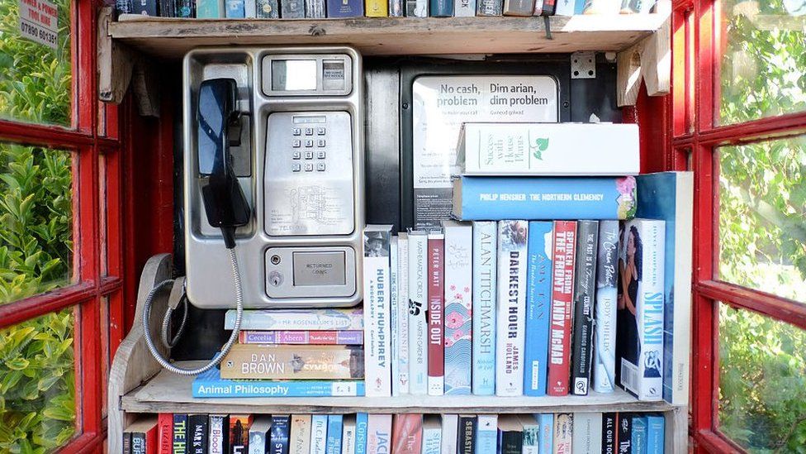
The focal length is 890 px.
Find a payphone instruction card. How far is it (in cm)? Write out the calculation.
Location: (449, 118)
Edge pixels: (413, 176), (542, 75)
Span in the image = √((542 − 413)² + (176 − 75)²) = 164 px
Physical span ≈ 21.5 cm
Distance from the camera = focal length × physical span ÷ span in the image = 890 × 21.5 ÷ 164 = 116.7 cm
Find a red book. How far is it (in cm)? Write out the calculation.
Location: (561, 308)
Edge pixels: (557, 394), (565, 221)
Span in the image = √((565 − 557)² + (394 − 221)²) = 173 px
Physical span ≈ 19.7 cm
Distance from the camera = focal length × physical span ÷ span in the image = 890 × 19.7 ÷ 173 = 101.3 cm
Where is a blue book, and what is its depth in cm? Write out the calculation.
Location: (543, 198)
Edge pixels: (454, 198), (634, 198)
Span in the image = 634 − 454 = 180 px
Physical span ≈ 20.4 cm
Distance from the camera = focal length × physical span ÷ span in the image = 890 × 20.4 ÷ 180 = 100.9 cm
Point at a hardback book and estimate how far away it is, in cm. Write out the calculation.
Location: (675, 271)
Edge pixels: (667, 172), (680, 403)
Span in the image = √((680 − 667)² + (403 − 172)²) = 231 px
Physical span ≈ 25.8 cm
Distance from the camera = focal length × physical span ÷ span in the image = 890 × 25.8 ÷ 231 = 99.4 cm
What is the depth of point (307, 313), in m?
1.04
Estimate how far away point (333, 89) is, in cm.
104.1
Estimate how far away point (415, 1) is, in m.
1.02
